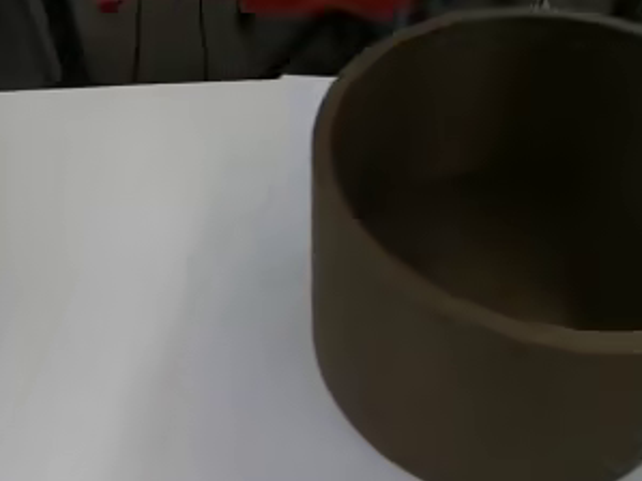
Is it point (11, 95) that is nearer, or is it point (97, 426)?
point (97, 426)

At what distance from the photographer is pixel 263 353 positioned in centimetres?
39.1

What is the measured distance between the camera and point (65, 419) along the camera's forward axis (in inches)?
14.53

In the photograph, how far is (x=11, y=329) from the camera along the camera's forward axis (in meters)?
0.410

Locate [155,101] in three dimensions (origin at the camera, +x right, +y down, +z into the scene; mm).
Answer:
(-142, -119, 563)

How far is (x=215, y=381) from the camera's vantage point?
0.382 metres

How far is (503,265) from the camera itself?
1.215ft

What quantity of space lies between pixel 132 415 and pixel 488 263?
0.718 ft

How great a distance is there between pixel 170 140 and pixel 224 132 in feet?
0.143

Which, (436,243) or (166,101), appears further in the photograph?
(166,101)

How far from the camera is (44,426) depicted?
1.204 feet

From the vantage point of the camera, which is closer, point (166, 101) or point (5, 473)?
point (5, 473)

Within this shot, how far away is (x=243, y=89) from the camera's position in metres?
0.574

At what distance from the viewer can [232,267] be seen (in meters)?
0.438

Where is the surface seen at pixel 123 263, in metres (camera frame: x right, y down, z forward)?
(-0.133, 0.015, 0.443)

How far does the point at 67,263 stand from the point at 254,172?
0.487 ft

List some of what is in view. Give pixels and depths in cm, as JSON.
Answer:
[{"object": "brown cylinder", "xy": [497, 258], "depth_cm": 37.1}]

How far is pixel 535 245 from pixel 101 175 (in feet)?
1.060
